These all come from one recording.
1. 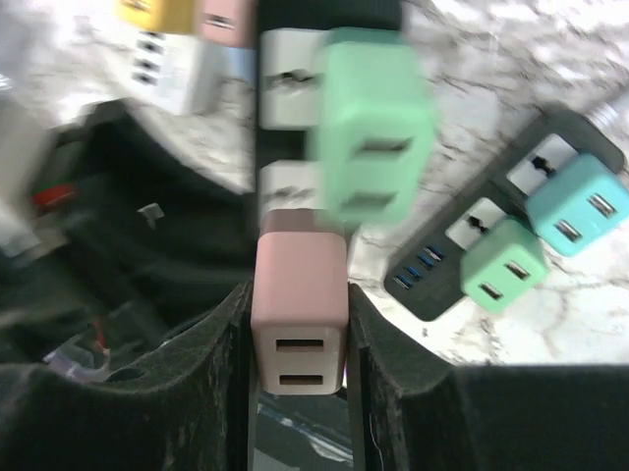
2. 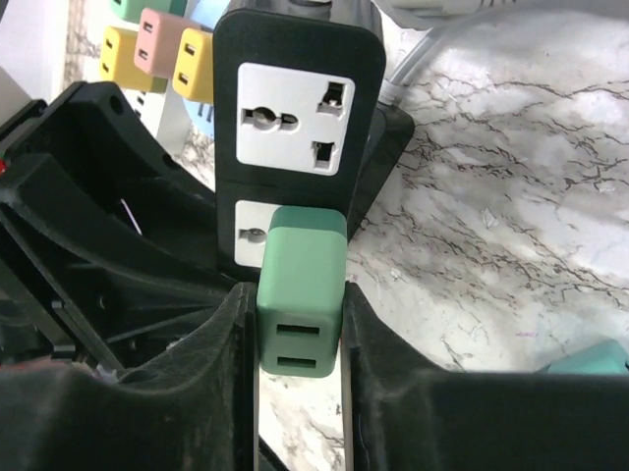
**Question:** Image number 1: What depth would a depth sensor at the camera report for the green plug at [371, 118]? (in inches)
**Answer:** 4

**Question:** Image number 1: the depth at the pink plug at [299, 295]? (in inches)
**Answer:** 4

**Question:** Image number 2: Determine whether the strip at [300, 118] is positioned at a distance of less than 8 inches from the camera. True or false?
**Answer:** true

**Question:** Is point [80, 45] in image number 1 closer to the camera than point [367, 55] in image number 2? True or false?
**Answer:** false

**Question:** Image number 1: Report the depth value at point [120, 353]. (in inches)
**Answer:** 8

